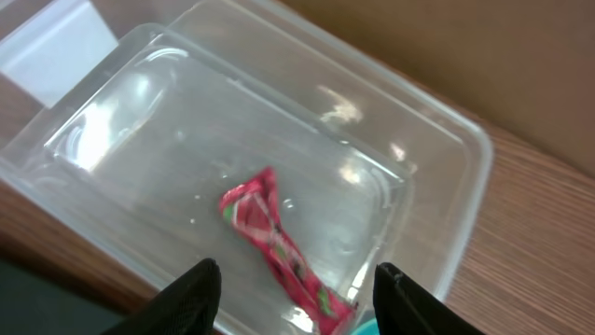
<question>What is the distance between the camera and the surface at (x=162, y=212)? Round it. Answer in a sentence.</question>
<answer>The camera sees the surface at (x=162, y=212) at a depth of 26 cm.</answer>
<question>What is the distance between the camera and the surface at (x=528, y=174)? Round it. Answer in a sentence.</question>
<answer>The camera sees the surface at (x=528, y=174) at a depth of 32 cm.</answer>
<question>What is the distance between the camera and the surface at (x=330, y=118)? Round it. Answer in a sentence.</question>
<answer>The camera sees the surface at (x=330, y=118) at a depth of 29 cm.</answer>
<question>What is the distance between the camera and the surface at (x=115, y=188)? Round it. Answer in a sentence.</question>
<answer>The camera sees the surface at (x=115, y=188) at a depth of 26 cm.</answer>
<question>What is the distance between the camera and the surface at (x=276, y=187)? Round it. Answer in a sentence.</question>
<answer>The camera sees the surface at (x=276, y=187) at a depth of 27 cm.</answer>
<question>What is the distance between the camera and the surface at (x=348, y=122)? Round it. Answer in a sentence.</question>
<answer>The camera sees the surface at (x=348, y=122) at a depth of 28 cm.</answer>
